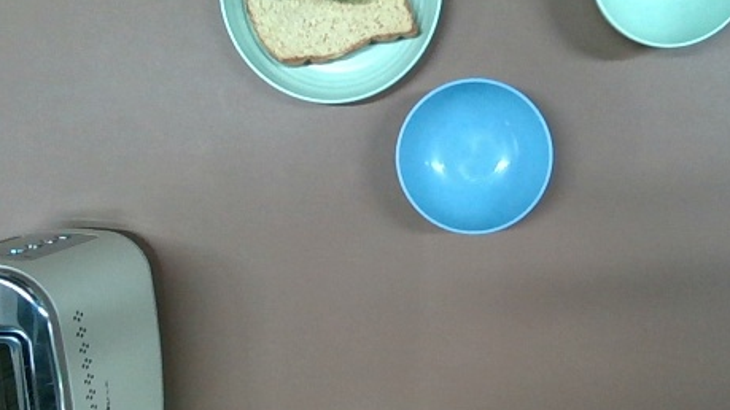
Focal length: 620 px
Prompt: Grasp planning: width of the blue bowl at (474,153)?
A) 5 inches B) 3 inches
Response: A) 5 inches

